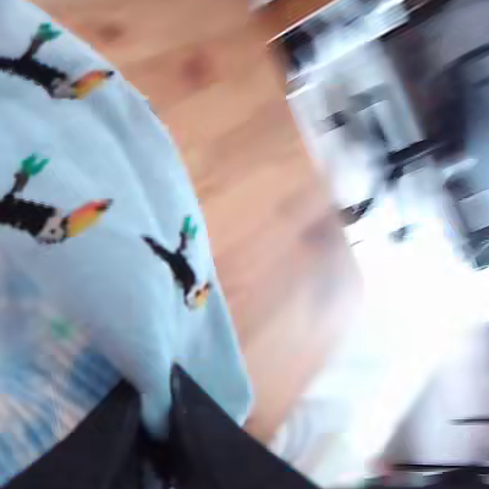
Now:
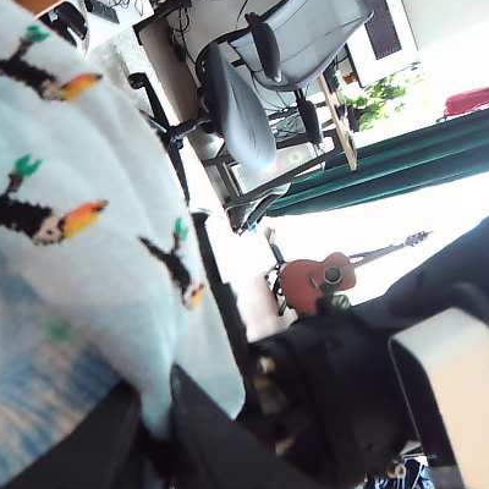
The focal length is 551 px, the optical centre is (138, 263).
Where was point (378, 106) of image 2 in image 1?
out of view
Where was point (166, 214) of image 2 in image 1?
moved
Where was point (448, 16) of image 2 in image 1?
out of view
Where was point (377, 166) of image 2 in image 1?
out of view
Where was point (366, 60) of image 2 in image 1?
out of view
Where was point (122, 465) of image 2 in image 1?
on the gripper
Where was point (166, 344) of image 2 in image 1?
moved
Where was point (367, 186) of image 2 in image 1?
out of view
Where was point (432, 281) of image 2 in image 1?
out of view
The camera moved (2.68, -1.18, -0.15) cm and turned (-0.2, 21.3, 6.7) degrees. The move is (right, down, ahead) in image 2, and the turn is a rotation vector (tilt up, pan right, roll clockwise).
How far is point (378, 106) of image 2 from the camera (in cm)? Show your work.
In image 1: out of view, so can't triangulate
Depth ≈ 369.4 cm
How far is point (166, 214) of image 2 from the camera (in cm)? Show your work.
In image 1: it moved, so can't triangulate
Depth ≈ 13.9 cm
